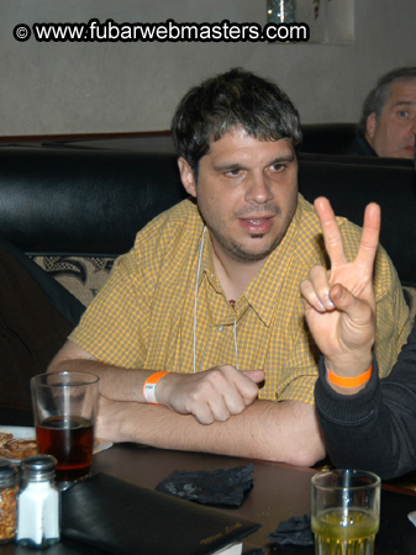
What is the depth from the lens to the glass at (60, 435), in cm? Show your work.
Edges: (65, 371), (65, 484)
True size parallel to the image plane ≈ 13.3 cm
Size in pixels = 484 − 371 = 113 px
Focal length ≈ 1460 px
Distance from the camera = focal length × true size ÷ size in pixels = 1460 × 13.3 ÷ 113 = 171.8 cm
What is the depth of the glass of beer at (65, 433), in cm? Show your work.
Edges: (65, 371), (65, 481)
True size parallel to the image plane ≈ 13.0 cm
Size in pixels = 481 − 371 = 110 px
Distance from the camera = focal length × true size ÷ size in pixels = 1460 × 13.0 ÷ 110 = 172.5 cm
